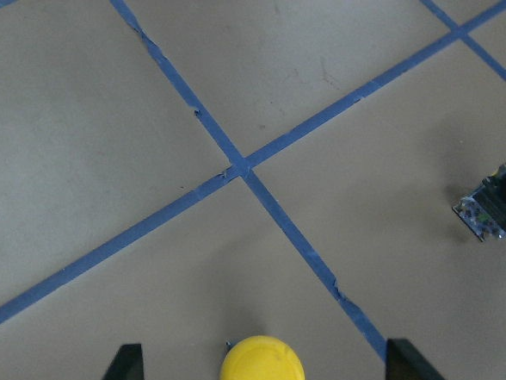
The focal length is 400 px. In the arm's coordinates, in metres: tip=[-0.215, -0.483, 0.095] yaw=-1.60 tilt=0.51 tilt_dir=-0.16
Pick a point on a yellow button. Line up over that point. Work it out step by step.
Yellow button: pixel (274, 361)
Spot straight below the gripper: (246, 361)
Error right in the picture ≈ 0.015 m
Error up in the picture ≈ -0.001 m
Picture right, in the arm's axes = (cos(yaw), sin(yaw)) = (cos(-1.60), sin(-1.60)) = (-0.029, -1.000)
Picture up, in the arm's axes = (-sin(yaw), cos(yaw)) = (1.000, -0.029)
Move = error right × picture right + error up × picture up = 0.015 × (-0.029, -1.000) + (-0.001) × (1.000, -0.029) = (-0.001, -0.015) m
Target = tip + move = (-0.215, -0.483) + (-0.001, -0.015) = (-0.216, -0.498) m
Distance to move = √((-0.001)² + (-0.015)²) = 0.015 m
Lined up before moving (within 0.02 m)? 0.015 < 0.02, so yes
